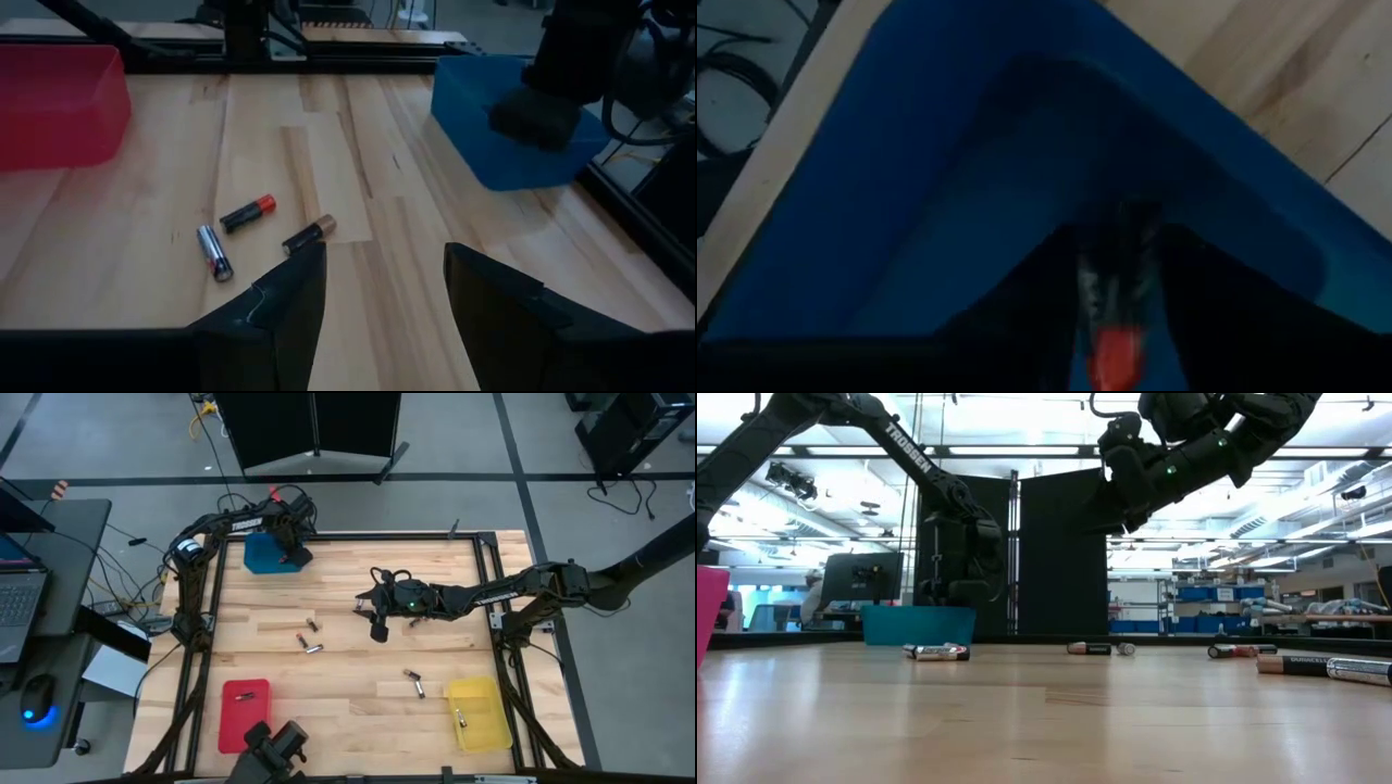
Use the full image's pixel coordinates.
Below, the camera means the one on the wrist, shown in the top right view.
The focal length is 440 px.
Say the depth of the red-tipped battery at [1112, 313]. Give it in cm.
About 10.7 cm.
To point the jaws dead-on at the red-tipped battery at [1112, 313], how much should they move horizontally and vertically in the tool frame, in cm?
0.2 cm left, 1.4 cm down.
